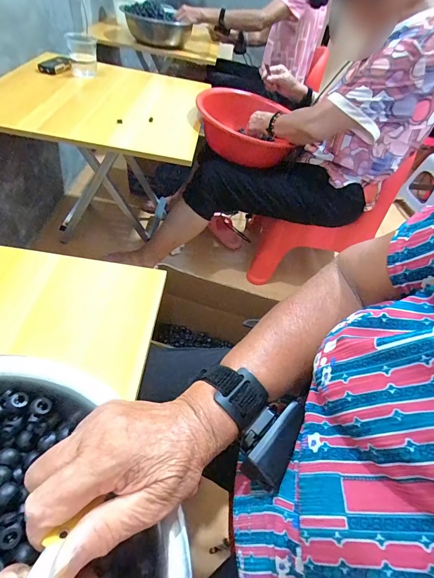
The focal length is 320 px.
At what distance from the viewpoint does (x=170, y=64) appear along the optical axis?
1655 millimetres

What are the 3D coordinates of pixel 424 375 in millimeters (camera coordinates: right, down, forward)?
(109, 46, 169)

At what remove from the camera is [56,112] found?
1071 mm

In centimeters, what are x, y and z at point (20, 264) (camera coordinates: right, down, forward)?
(-29.6, -3.7, 48.2)

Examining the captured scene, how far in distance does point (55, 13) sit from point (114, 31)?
0.54 meters

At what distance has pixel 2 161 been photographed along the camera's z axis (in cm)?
95.7

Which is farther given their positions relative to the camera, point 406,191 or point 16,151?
point 406,191

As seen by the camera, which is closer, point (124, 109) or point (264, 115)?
point (264, 115)

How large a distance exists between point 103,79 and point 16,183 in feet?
1.48

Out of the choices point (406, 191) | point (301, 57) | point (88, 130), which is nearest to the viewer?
point (88, 130)

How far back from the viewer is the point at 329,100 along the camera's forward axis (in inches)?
29.44

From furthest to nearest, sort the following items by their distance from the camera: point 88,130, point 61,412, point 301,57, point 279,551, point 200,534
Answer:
point 301,57
point 88,130
point 200,534
point 61,412
point 279,551

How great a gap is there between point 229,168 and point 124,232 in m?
0.57

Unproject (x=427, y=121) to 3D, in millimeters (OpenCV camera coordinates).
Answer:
(530, -420, 805)

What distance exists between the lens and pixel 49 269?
477 mm

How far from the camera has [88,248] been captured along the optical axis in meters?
1.29

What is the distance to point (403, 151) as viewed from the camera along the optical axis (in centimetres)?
84.7

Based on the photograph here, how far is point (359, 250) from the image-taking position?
0.29 meters

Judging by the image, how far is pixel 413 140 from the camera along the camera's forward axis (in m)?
0.83

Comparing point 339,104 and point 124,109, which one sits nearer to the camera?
point 339,104

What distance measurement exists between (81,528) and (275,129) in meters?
0.99

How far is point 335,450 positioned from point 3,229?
1162 millimetres

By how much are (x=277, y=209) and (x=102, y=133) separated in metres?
0.72
